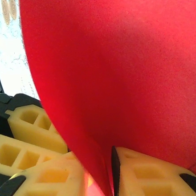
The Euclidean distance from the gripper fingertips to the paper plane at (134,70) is 4.9 cm.
